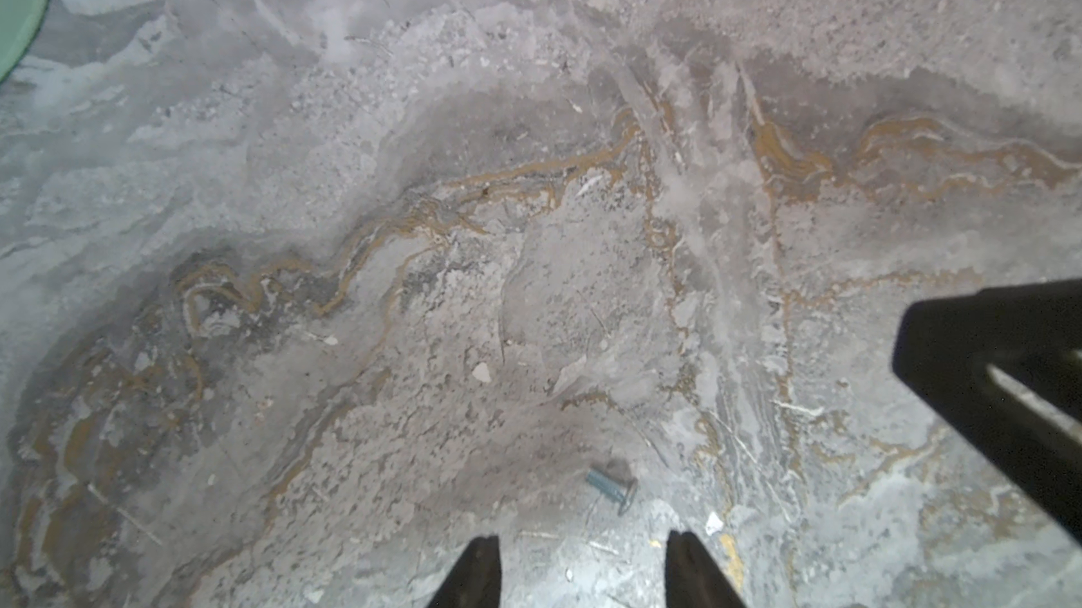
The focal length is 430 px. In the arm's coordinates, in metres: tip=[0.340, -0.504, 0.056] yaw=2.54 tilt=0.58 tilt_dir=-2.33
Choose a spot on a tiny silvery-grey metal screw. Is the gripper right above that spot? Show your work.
Tiny silvery-grey metal screw: pixel (613, 489)
Where the gripper would land: (572, 496)
Offset right in the picture ≈ 0.012 m
Offset up in the picture ≈ 0.002 m
Picture right, in the arm's axes = (cos(yaw), sin(yaw)) = (cos(2.54), sin(2.54)) = (-0.824, 0.566)
Picture up, in the arm's axes = (-sin(yaw), cos(yaw)) = (-0.566, -0.824)
Move = offset right × picture right + offset up × picture up = 0.012 × (-0.824, 0.566) + 0.002 × (-0.566, -0.824) = (-0.011, 0.005) m
Target = tip + move = (0.340, -0.504) + (-0.011, 0.005) = (0.329, -0.499) m
Distance to move = √((-0.011)² + 0.005²) = 0.012 m
Lined up (within 0.02 m)? 0.012 < 0.02, so yes
